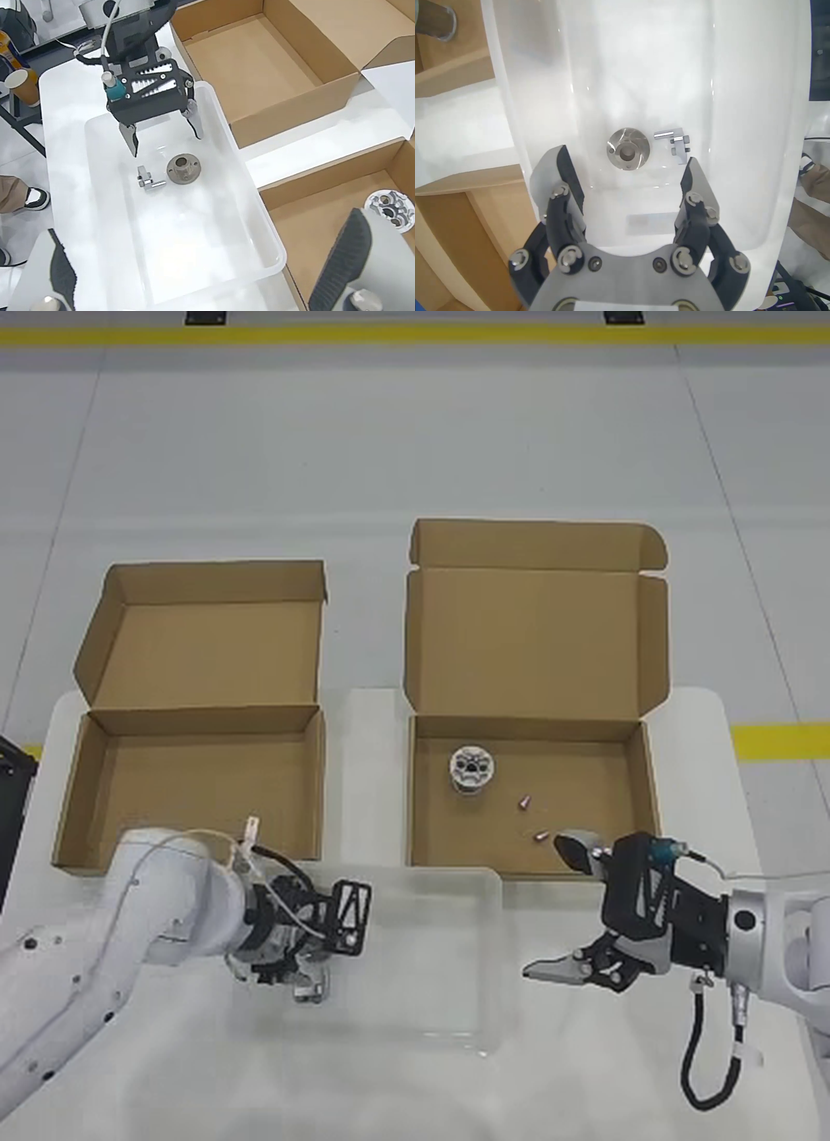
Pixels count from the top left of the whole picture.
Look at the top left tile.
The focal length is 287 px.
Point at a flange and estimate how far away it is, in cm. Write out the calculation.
Position in the image: (180, 168)
Edge pixels: (168, 176), (199, 161)
Span in pixels = sqrt((199 - 168)**2 + (176 - 161)**2) = 34 px
Physical span ~ 5.4 cm
Depth = focal length * physical span / span in pixels = 287 * 5.4 / 34 = 45.6 cm
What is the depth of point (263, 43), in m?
0.562
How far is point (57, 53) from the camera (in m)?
0.964
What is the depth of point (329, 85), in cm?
41.2
